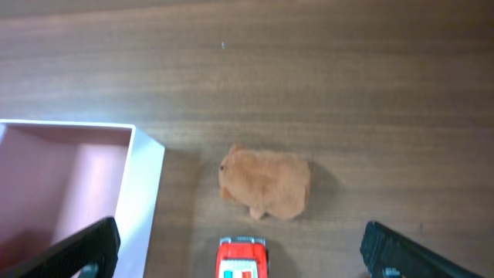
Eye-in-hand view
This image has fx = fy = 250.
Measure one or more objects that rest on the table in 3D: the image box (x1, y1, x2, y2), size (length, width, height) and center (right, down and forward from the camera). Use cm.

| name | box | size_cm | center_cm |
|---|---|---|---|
| brown plush toy | [218, 145, 310, 219] | [9.9, 7.0, 8.6] | [2.0, 5.7, 30.2] |

